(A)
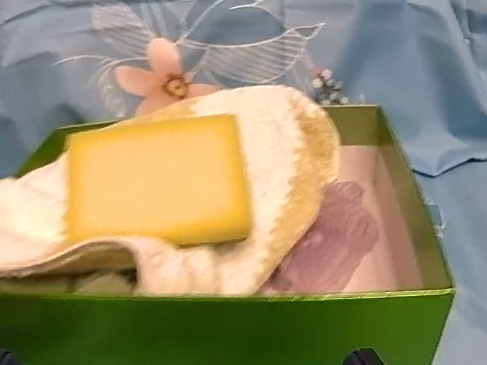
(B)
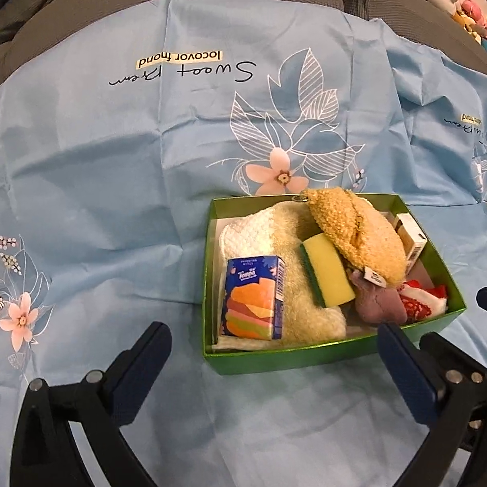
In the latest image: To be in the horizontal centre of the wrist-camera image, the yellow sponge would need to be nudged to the left.
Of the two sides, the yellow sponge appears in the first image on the left.
